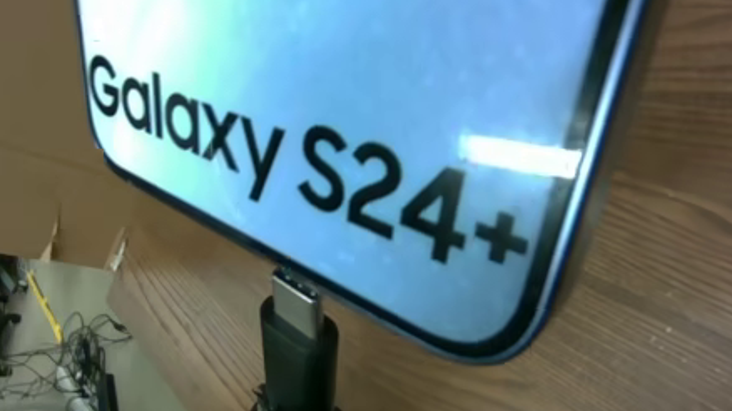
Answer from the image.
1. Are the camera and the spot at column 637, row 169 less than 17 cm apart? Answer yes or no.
No.
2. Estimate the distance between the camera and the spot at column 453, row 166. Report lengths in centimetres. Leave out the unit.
4.7
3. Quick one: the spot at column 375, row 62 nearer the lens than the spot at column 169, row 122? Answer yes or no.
Yes.
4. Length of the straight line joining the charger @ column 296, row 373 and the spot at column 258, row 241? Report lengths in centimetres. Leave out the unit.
2.9
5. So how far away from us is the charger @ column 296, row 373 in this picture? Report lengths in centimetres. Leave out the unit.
8.3
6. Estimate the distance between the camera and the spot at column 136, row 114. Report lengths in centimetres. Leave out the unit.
7.4
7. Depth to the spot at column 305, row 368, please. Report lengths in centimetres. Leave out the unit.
8.3
